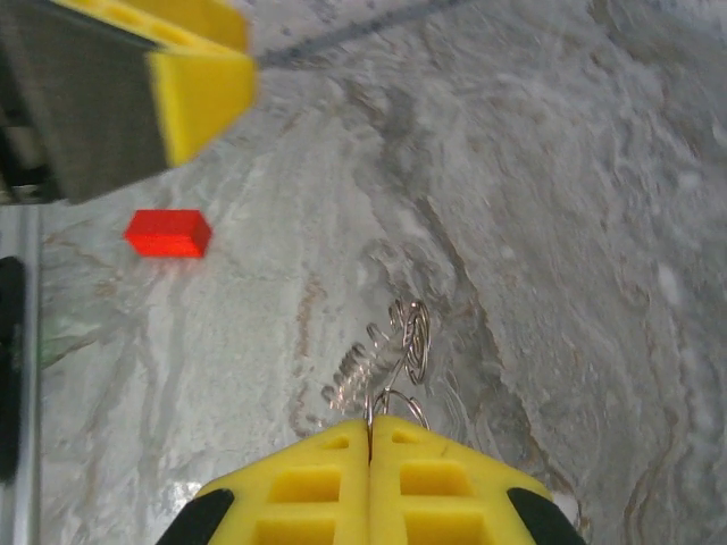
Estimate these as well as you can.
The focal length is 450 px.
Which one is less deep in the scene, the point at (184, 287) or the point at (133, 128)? The point at (133, 128)
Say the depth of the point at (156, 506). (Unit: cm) About 27.2 cm
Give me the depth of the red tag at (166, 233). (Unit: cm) About 35.8 cm
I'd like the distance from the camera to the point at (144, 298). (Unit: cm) About 36.1 cm
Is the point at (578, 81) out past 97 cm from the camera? No
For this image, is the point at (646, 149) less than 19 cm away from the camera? No
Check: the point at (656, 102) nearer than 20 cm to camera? No
